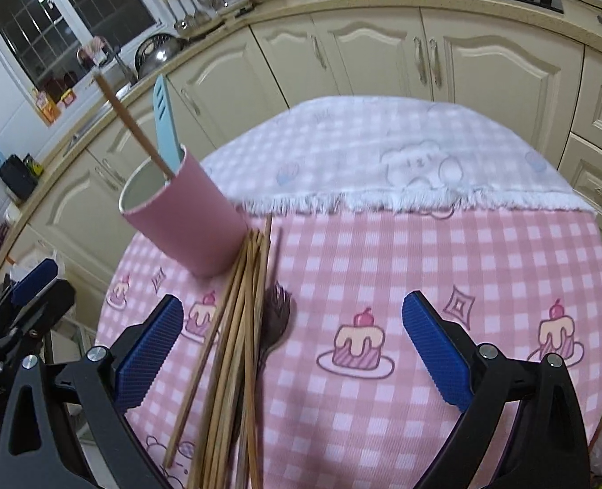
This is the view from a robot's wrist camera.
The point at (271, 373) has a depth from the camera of 19.6 cm.
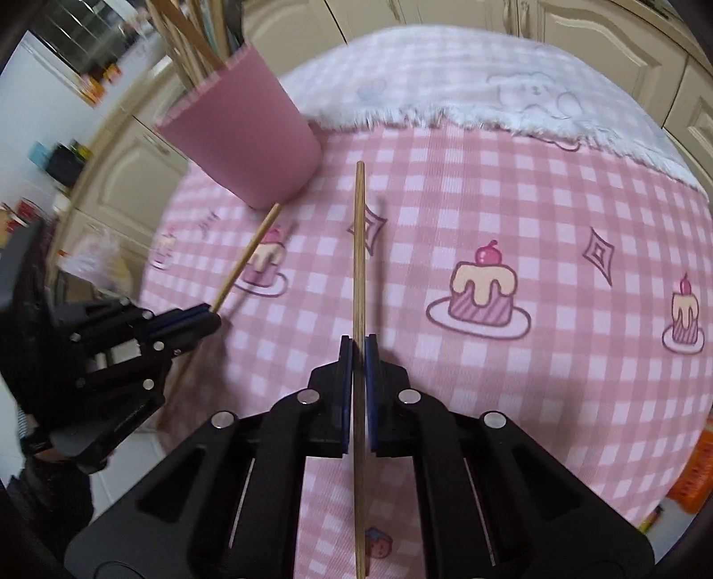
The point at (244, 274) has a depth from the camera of 19.3 cm.
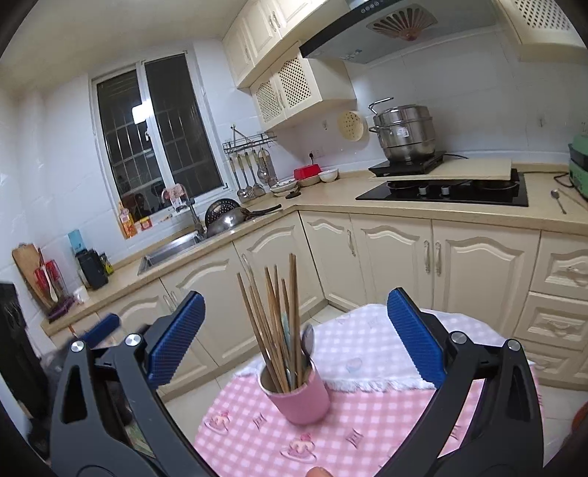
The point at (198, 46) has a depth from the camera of 128.9 cm.
